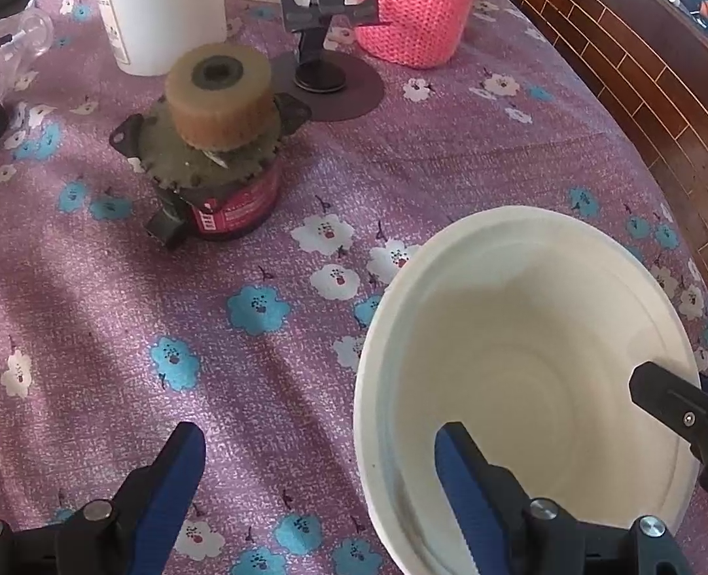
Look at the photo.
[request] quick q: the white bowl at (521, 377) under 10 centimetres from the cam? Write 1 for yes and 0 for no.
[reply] 0
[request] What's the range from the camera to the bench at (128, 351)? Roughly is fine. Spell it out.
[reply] fifteen centimetres
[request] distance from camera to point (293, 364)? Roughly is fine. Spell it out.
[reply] sixteen centimetres
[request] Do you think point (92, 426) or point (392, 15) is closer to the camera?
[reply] point (92, 426)
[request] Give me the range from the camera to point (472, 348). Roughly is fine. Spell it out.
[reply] sixteen centimetres
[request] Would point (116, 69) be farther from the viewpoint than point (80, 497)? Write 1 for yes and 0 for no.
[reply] 1
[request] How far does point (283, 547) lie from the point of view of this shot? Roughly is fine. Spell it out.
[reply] thirteen centimetres
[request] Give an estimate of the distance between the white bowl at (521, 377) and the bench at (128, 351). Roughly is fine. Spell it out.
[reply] seventeen centimetres
